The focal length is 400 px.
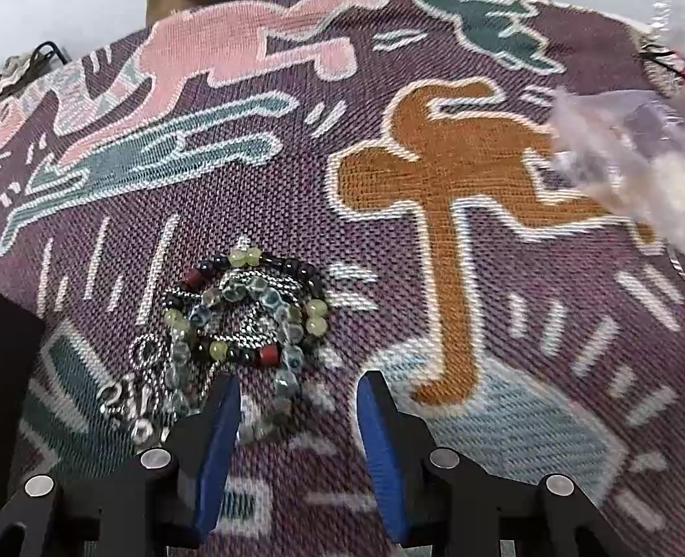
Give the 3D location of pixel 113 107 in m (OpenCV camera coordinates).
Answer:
(-0.183, -0.142, 0.263)

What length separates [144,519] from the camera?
2.13 inches

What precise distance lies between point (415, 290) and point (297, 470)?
83 millimetres

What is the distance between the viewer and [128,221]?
0.198 metres

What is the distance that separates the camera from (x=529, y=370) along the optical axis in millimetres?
138

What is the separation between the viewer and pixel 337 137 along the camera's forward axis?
0.205 meters

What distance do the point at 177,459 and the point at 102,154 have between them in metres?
0.242

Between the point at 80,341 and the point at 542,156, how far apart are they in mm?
254

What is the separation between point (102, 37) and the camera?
1236 millimetres

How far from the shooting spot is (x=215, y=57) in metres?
0.266

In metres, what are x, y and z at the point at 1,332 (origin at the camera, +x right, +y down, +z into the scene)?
(-0.165, 0.026, 0.140)

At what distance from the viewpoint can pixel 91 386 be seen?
6.06 inches

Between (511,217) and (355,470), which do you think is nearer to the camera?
(355,470)

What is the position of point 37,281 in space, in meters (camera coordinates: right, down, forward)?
(-0.182, 0.001, 0.188)

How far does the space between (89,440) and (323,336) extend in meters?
0.117

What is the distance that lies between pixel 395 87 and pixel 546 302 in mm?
153

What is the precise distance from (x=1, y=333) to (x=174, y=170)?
132mm

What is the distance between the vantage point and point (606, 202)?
167mm

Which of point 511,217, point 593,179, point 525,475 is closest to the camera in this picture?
point 525,475

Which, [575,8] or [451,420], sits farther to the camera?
[575,8]

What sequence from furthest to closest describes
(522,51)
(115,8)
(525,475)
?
(115,8), (522,51), (525,475)

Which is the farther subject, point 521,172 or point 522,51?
point 522,51

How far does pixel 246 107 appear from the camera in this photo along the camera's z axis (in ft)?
0.753
